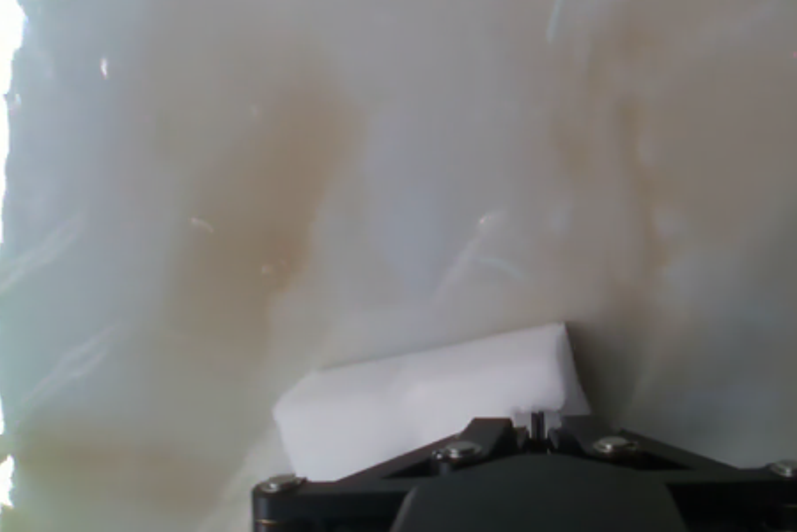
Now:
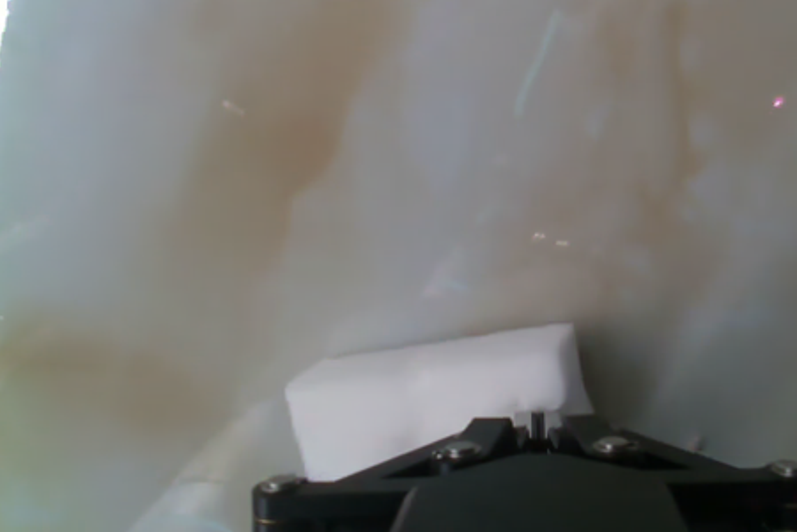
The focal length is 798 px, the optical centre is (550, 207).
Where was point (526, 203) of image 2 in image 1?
[498, 297]
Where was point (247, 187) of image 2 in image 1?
[225, 295]
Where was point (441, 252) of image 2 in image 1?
[420, 347]
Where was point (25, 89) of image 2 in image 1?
[3, 217]
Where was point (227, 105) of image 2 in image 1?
[195, 221]
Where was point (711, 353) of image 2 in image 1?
[696, 429]
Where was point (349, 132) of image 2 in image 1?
[316, 240]
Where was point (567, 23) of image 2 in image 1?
[519, 126]
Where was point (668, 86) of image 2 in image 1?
[628, 180]
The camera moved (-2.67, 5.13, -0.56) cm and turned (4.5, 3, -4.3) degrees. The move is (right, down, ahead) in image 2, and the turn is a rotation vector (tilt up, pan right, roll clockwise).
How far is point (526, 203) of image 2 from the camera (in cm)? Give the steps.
Same point in image 1: (498, 297)
Lens distortion: small
With the camera's turn undone = (498, 297) rotated by (-4.5, -3, 4.3) degrees = (446, 356)
Disparity in y = 356 - 203 = 153 px
Pixels from centre = 356 - 207 = 149 px
Depth = (focal length × move down - pixels from centre × move ahead) / disparity = (798 × 5.13 - 149 × (-0.56)) / 153 = (4093.74 - (-83.44)) / 153 = 4177.18 / 153 = 27.3 cm
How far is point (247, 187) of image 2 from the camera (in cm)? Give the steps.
Same point in image 1: (225, 295)
Lens distortion: small
With the camera's turn undone = (225, 295) rotated by (-4.5, -3, 4.3) degrees = (163, 335)
Disparity in y = 335 - 187 = 148 px
Pixels from centre = 335 - 207 = 128 px
Depth = (focal length × move down - pixels from centre × move ahead) / disparity = (798 × 5.13 - 128 × (-0.56)) / 148 = (4093.74 - (-71.68)) / 148 = 4165.42 / 148 = 28.1 cm
